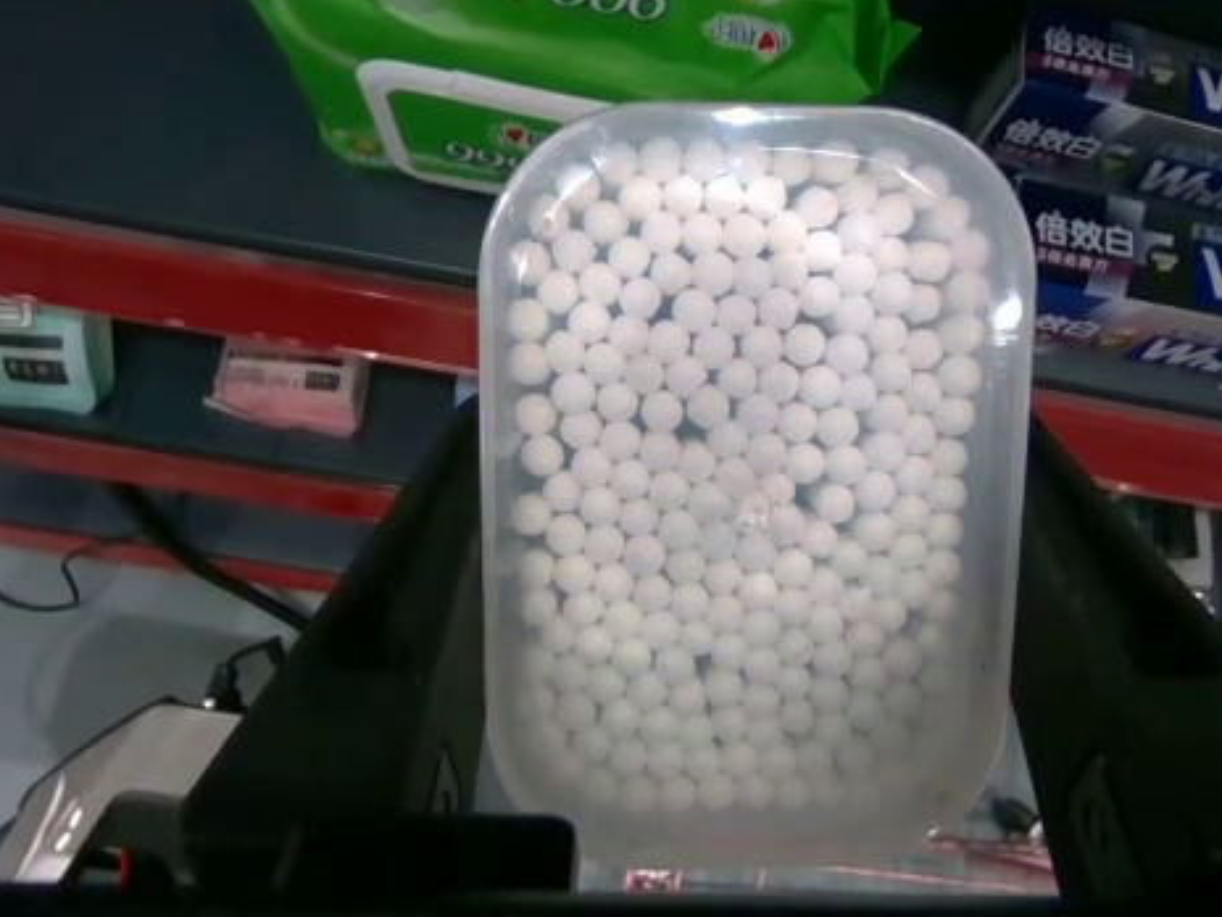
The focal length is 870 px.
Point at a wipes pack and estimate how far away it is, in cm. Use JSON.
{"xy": [449, 59], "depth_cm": 26.6}
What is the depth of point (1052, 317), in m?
0.327
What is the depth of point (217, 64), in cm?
36.4
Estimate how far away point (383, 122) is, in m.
0.303
